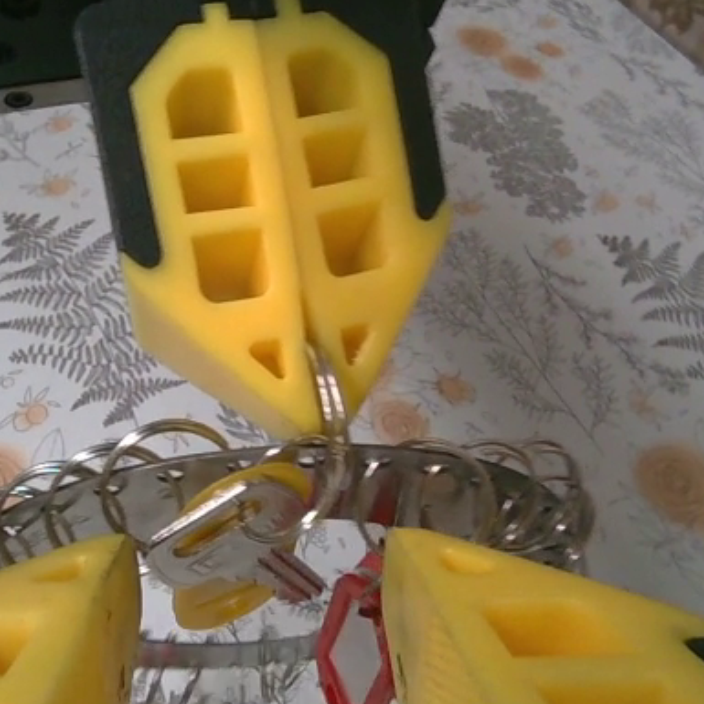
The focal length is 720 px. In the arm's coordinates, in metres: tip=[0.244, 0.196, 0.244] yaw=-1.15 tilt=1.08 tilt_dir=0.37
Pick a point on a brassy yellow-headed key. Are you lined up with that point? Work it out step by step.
Brassy yellow-headed key: pixel (218, 604)
Where the gripper would land if it went straight down: (242, 627)
Error right in the image: about -0.004 m
Error up in the image: about 0.003 m
Image right, in the arm's axes = (cos(yaw), sin(yaw)) = (cos(-1.15), sin(-1.15)) = (0.408, -0.913)
Image up, in the arm's axes = (-sin(yaw), cos(yaw)) = (0.913, 0.408)
Move = error right * image right + error up * image up = -0.004 * (0.408, -0.913) + 0.003 * (0.913, 0.408) = (0.001, 0.005) m
Goal = tip + move = (0.244, 0.196) + (0.001, 0.005) = (0.245, 0.201) m
Distance to move = sqrt(0.001^2 + 0.005^2) = 0.005 m
Lined up (within 0.02 m)? 0.005 < 0.02, so yes
